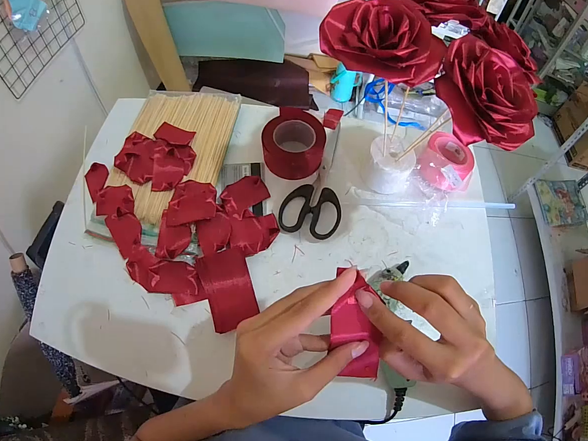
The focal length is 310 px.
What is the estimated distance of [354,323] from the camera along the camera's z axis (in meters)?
0.196

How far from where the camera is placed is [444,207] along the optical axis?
0.377 m

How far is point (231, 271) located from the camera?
32.6 centimetres

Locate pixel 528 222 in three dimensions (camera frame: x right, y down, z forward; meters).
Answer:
(1.071, 0.025, 1.111)

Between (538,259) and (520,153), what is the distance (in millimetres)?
764

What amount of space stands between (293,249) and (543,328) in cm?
128.7

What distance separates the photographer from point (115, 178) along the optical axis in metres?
0.350

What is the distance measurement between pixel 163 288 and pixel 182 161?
155 mm

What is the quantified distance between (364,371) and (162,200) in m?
0.286

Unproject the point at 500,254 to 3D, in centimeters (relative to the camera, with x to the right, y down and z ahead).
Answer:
(88.0, 15.9, 110.3)

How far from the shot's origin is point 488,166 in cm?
126.1

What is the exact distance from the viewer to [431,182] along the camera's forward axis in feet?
1.295

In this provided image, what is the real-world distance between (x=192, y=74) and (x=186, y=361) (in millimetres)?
1528

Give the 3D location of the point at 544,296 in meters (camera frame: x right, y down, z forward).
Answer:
(1.073, 0.350, 0.976)

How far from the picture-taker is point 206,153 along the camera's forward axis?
0.379 metres

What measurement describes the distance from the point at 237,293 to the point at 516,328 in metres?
1.241

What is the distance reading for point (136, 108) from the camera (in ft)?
1.394

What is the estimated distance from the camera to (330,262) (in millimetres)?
345
